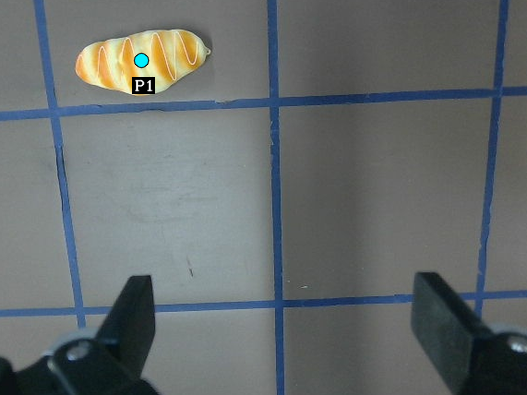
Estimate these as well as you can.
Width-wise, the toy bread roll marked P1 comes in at 60 mm.
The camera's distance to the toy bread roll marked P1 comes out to 424 mm.
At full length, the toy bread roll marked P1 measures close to 135 mm.
